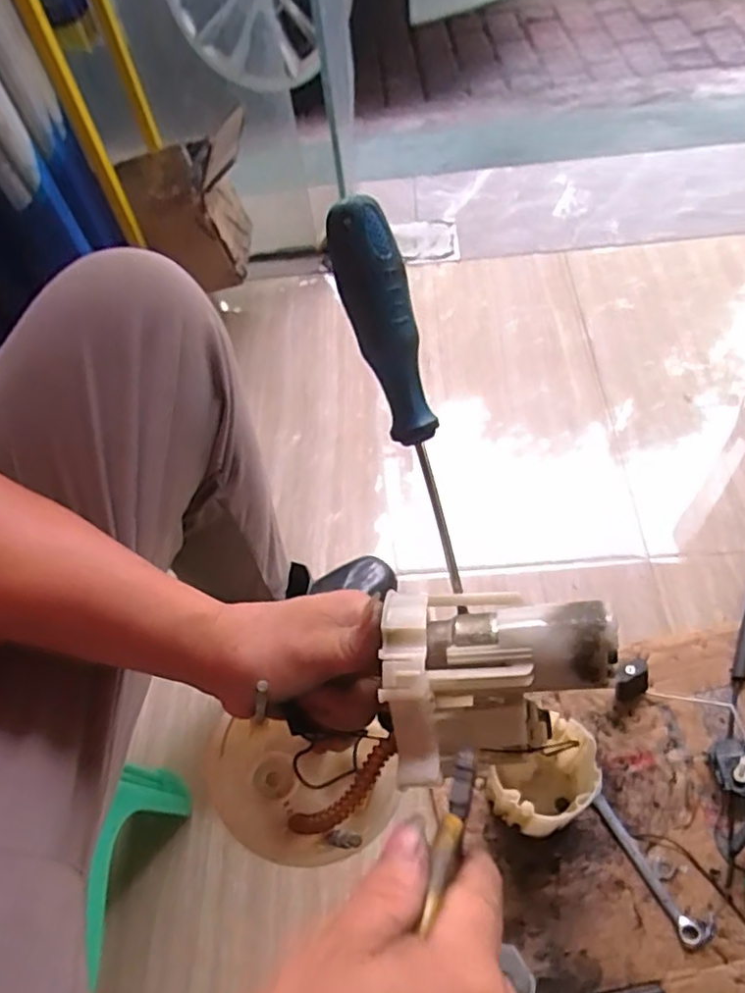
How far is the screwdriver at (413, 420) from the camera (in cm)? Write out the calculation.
Edges: (333, 203), (463, 593)
Physical size across the view ≈ 18.2 cm
Size in the image = √((463 - 333)² + (593 - 203)²) = 411 px
Focal length ≈ 630 px
Distance from the camera = focal length · physical size / size in the image = 630 · 18.2 / 411 = 27.9 cm
